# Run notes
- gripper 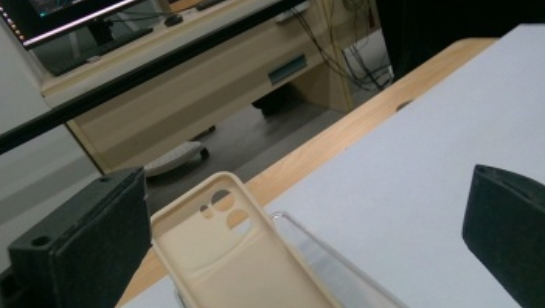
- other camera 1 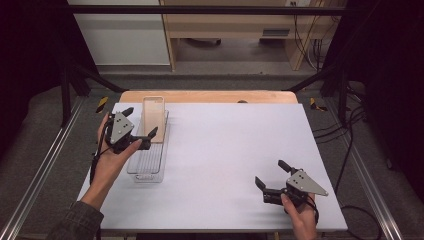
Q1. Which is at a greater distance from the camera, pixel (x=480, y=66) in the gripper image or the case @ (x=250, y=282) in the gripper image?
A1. pixel (x=480, y=66) in the gripper image

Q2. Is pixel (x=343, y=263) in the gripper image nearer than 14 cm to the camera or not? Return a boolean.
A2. false

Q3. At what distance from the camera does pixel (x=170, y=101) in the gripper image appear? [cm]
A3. around 135.1 cm

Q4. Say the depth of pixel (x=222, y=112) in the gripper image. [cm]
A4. around 149.9 cm

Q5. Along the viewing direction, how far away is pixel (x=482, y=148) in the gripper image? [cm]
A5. around 35.5 cm

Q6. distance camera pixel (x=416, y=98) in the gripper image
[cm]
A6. around 48.0 cm

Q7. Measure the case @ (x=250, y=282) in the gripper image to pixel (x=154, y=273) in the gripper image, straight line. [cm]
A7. around 20.6 cm

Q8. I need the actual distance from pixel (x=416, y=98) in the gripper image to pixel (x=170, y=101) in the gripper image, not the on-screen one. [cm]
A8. around 107.5 cm

